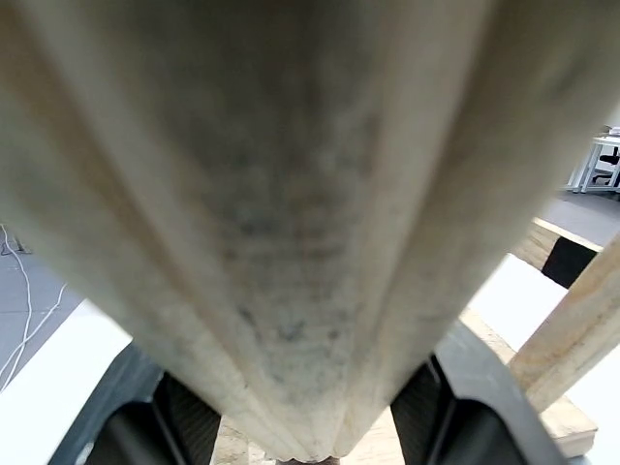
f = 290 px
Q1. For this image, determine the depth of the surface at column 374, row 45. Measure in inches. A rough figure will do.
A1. The surface at column 374, row 45 sits about 1 inch away.

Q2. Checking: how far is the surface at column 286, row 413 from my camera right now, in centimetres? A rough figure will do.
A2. Approximately 7 centimetres.

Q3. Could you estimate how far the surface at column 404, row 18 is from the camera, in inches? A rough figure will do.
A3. About 1 inch from the camera.

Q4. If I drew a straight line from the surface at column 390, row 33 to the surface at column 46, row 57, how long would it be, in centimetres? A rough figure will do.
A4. I'd say 4 centimetres.

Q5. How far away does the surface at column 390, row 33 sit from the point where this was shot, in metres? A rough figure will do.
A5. I'd say 0.03 metres.

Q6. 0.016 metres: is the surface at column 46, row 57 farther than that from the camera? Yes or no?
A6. yes

